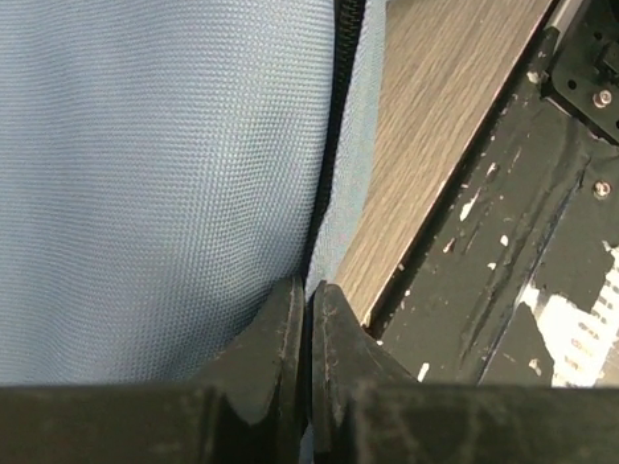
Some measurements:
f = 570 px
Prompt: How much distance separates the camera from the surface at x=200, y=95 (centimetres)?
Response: Approx. 14.0 centimetres

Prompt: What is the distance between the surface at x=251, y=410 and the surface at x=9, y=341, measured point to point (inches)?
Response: Approx. 5.6 inches

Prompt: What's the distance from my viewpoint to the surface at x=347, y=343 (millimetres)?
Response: Approx. 101 millimetres

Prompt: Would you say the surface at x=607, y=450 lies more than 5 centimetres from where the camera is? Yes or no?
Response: No

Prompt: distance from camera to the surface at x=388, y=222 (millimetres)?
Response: Approx. 301 millimetres

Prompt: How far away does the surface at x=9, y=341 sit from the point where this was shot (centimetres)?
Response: Approx. 17.9 centimetres

